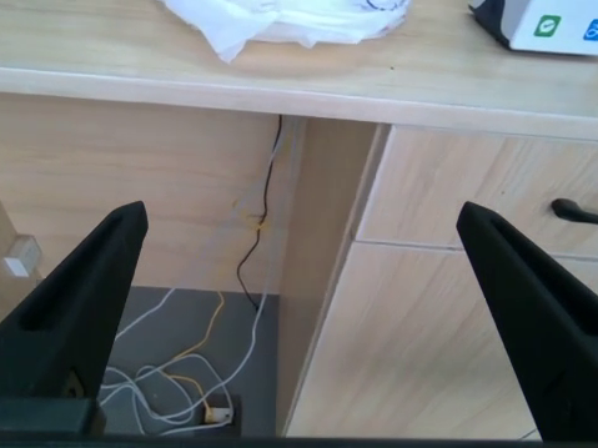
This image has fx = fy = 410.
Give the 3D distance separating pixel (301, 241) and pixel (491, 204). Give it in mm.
433 mm

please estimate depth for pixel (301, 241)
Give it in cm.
77.0 cm

